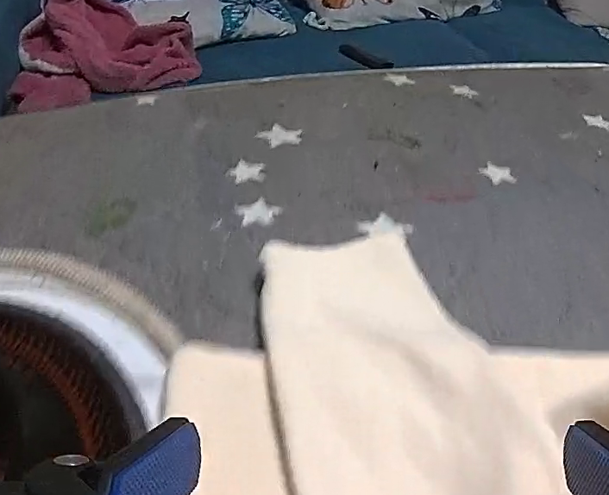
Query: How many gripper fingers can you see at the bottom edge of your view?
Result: Two
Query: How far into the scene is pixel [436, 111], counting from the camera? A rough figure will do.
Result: Its depth is about 18 inches.
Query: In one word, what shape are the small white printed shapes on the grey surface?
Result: Stars
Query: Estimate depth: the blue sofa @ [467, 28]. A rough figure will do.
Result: 64 inches or so.
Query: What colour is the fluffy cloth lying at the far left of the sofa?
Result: The fluffy cloth is pink.
